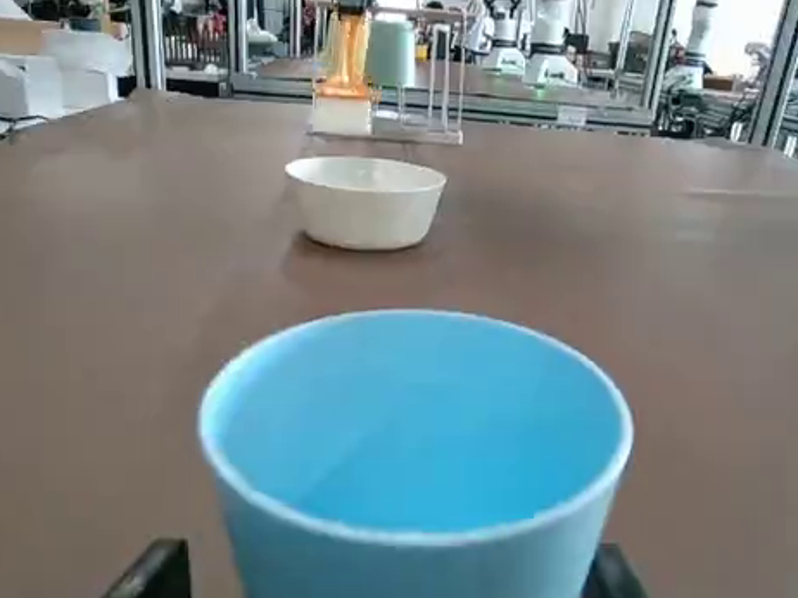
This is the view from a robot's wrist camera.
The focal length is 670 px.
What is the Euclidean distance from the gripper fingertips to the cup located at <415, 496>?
0.014 m.

